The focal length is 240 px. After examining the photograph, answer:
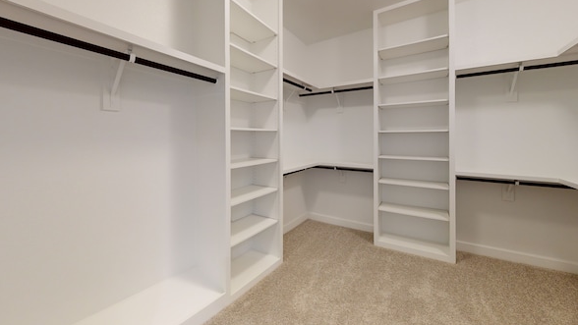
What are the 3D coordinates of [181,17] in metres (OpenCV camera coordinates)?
(-0.76, -1.02, 1.67)

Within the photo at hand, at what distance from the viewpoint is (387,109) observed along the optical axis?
271 centimetres

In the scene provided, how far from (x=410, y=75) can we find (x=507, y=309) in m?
1.96

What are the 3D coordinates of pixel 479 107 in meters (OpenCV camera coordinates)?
(1.81, -0.52, 2.36)

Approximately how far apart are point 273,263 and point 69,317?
131 cm

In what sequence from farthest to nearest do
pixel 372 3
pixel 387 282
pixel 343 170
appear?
pixel 343 170
pixel 372 3
pixel 387 282

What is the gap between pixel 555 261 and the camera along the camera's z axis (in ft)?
6.99

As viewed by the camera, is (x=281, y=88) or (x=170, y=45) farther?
(x=281, y=88)

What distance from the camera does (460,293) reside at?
176 centimetres

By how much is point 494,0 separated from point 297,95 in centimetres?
206

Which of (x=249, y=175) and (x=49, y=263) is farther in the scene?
(x=249, y=175)

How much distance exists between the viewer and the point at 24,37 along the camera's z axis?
1005 millimetres

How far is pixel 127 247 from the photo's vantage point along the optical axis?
1.43 metres

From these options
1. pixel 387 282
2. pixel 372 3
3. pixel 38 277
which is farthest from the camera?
pixel 372 3

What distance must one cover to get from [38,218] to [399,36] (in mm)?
3324

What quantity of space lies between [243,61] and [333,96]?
1.54 metres

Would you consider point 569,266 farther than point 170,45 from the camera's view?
Yes

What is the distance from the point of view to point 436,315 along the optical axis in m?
1.53

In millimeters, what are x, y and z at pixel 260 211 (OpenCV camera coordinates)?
(-265, 457, 2208)

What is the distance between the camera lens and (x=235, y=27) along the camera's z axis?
194cm

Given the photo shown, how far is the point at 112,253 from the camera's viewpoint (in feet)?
4.45

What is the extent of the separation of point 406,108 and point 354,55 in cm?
96

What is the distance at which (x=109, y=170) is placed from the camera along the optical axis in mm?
1334
